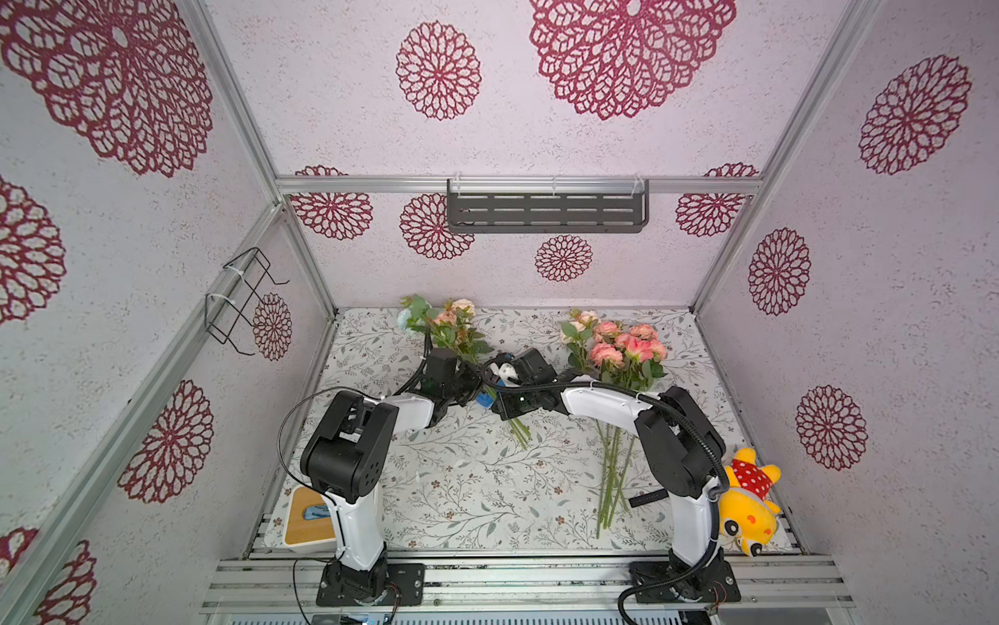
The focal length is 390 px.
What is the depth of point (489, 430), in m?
0.973
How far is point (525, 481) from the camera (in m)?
0.887
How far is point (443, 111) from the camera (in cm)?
83.8
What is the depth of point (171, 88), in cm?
66.5
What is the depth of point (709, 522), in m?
0.597
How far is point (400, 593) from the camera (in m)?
0.741
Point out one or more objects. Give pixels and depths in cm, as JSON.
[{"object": "pink rose bouquet", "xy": [607, 348], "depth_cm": 106.2}, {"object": "yellow plush bear toy", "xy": [751, 511], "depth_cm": 78.1}]
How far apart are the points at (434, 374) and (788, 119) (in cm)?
94.2
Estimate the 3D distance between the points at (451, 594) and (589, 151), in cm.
99.2
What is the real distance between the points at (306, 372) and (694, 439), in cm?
103.8
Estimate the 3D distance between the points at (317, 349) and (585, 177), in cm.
91.9
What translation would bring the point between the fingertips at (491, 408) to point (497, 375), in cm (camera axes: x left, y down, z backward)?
-1.4, -8.5, 5.4
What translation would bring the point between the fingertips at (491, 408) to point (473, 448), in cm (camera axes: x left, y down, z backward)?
4.4, 9.7, 0.3
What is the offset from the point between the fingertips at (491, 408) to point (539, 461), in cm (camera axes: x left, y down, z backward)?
-11.4, 12.0, 2.7
